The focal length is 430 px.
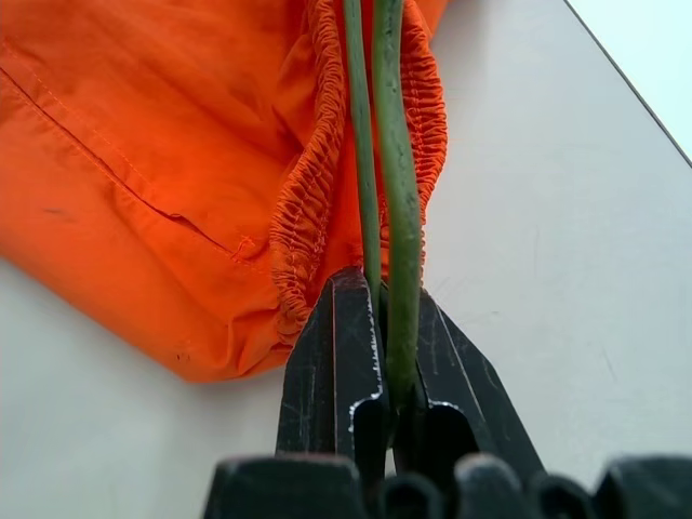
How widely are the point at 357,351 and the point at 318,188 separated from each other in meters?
0.046

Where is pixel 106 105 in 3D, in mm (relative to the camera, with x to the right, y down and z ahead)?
(-97, -63, 175)

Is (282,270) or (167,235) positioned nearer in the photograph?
(282,270)

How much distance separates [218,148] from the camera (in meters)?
0.162

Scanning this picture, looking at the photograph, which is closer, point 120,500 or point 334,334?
point 334,334

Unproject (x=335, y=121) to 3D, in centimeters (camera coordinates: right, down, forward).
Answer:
(-0.1, -3.1, 9.7)

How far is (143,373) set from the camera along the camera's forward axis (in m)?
0.143

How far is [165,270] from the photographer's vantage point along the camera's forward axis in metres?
0.143

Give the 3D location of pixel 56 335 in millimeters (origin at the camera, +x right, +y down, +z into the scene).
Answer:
(-97, 27, 144)

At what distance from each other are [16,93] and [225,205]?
106 mm

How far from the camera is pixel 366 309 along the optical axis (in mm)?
72

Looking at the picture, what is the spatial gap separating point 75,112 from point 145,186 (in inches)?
1.90

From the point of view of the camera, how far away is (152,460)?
0.449ft

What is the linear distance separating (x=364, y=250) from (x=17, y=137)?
15.7 cm

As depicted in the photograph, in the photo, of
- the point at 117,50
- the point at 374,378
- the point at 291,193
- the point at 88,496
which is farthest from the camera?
the point at 117,50

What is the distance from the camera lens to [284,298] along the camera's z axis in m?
0.099

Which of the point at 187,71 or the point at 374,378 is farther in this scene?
the point at 187,71

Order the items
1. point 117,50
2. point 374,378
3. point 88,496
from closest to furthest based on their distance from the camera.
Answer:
point 374,378
point 88,496
point 117,50

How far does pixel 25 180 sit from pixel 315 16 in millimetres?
126

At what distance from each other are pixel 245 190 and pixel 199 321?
47mm

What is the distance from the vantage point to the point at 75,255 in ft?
0.486

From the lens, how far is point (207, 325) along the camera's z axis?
12.7 cm

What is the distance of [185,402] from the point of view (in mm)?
142
